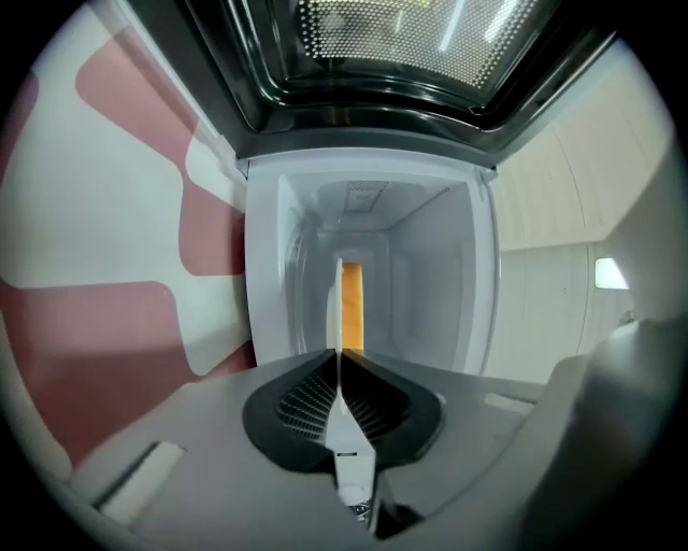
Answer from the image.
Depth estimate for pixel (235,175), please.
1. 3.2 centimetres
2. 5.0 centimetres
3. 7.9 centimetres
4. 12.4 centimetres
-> 4
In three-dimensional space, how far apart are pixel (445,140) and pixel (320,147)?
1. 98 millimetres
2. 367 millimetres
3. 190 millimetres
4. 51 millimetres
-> 1
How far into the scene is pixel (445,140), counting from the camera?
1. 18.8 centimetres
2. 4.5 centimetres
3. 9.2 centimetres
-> 3
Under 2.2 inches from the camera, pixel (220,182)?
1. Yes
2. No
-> 2
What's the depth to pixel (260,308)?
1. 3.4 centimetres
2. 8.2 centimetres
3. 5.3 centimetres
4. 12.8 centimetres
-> 4
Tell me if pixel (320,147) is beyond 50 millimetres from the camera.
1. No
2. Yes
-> 2
